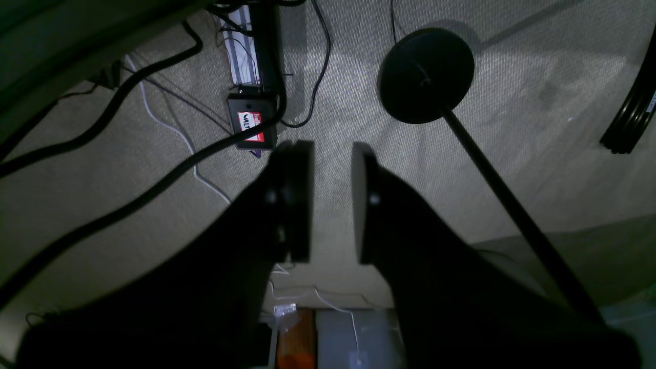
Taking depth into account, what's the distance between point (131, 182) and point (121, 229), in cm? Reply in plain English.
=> About 23cm apart.
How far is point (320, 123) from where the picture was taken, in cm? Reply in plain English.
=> The depth is 72cm.
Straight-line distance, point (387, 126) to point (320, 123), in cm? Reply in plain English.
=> Just about 17cm.
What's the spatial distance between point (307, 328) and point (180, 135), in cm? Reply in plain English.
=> Around 106cm, point to point.
